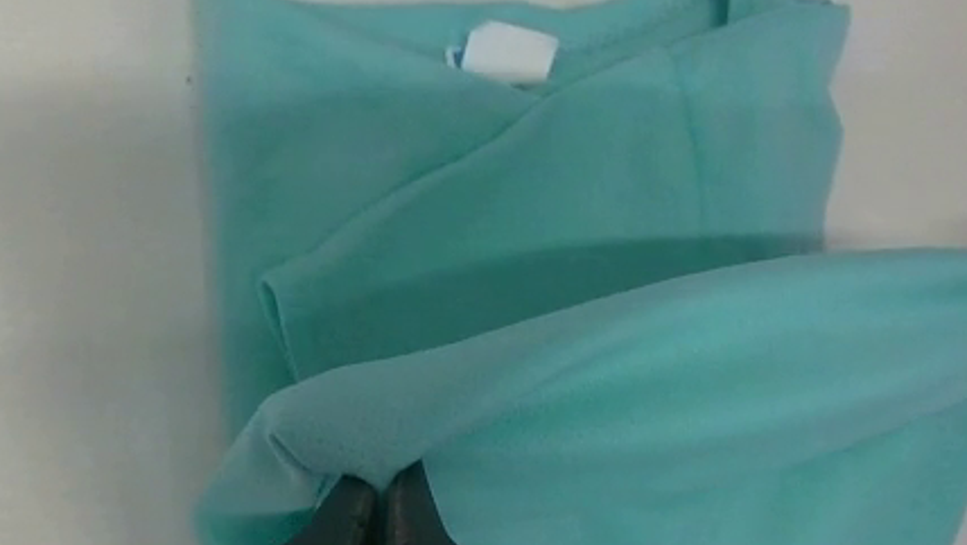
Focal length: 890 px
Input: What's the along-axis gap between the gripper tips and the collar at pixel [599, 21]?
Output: about 6.6 inches
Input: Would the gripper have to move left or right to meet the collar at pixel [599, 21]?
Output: right
